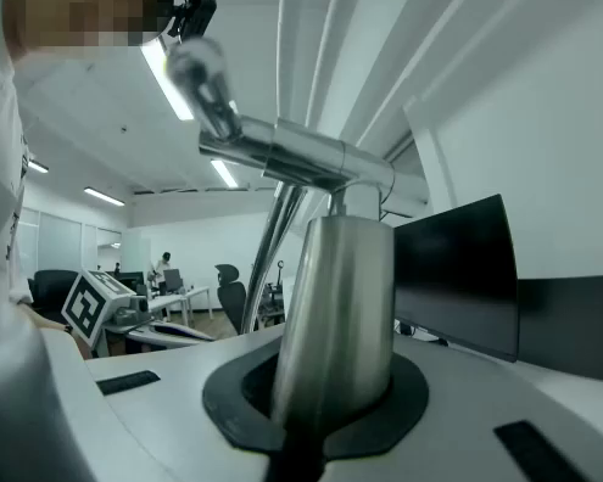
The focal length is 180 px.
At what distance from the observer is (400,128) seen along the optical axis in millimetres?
835

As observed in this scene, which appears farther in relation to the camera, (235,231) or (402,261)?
(235,231)

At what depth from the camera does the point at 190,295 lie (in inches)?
106.24

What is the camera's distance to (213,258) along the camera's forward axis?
13.239ft

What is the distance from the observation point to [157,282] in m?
2.942

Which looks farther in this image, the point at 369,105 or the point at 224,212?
the point at 224,212

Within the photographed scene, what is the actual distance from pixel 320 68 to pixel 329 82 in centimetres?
9.4

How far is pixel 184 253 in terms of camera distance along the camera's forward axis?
12.938 feet

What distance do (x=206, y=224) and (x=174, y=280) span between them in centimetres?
161.7

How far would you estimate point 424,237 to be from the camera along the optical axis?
444 mm

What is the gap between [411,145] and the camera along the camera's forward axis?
0.892 meters

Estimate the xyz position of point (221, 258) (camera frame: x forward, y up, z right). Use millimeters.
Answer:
(4057, -412, -1815)

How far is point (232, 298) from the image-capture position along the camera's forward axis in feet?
4.760

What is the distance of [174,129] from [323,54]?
2.690 meters

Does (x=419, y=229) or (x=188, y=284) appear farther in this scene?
(x=188, y=284)

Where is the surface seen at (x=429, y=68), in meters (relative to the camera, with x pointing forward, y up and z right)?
(0.448, 0.692, 0.499)

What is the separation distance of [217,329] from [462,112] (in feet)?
12.784
